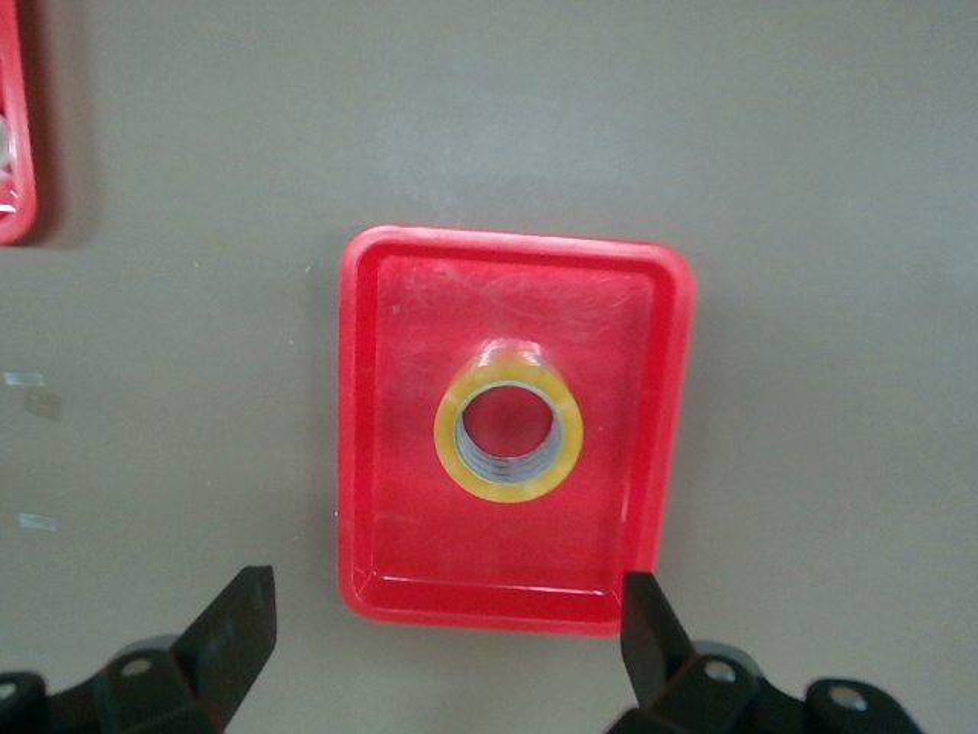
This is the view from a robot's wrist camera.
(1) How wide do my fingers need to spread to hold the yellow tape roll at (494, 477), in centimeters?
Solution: 11.2 cm
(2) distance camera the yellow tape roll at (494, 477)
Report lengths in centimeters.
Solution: 46.2 cm
